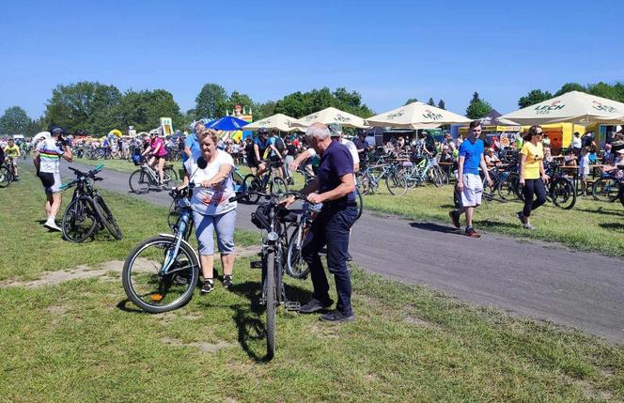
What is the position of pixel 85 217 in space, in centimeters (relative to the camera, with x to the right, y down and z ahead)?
(-371, 26, 786)

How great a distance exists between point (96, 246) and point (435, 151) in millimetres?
17876

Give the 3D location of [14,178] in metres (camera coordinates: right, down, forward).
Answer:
(-12.46, -0.94, 20.05)

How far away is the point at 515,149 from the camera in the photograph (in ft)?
64.6

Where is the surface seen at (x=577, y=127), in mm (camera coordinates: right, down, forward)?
(16030, -4483, 28891)

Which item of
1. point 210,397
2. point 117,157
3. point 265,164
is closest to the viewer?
point 210,397

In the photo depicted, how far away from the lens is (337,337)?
411 cm

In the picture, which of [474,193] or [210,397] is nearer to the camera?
[210,397]

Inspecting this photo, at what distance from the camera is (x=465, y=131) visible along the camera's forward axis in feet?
106

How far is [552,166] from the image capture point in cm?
1339

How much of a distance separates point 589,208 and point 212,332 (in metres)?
10.6

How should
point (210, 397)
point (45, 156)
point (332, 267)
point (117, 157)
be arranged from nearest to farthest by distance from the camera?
point (210, 397) < point (332, 267) < point (45, 156) < point (117, 157)

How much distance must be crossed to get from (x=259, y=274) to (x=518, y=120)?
1309 cm

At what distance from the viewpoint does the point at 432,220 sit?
10.0 m

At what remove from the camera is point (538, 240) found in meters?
7.95

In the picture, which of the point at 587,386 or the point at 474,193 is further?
the point at 474,193

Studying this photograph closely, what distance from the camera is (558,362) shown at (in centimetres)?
359

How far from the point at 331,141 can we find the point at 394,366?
1.99 metres

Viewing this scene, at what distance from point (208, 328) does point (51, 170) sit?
569 centimetres

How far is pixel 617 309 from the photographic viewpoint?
4.79 metres

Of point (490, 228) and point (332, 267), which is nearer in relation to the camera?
point (332, 267)

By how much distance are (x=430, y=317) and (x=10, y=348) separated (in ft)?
12.1

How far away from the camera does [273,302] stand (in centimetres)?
375
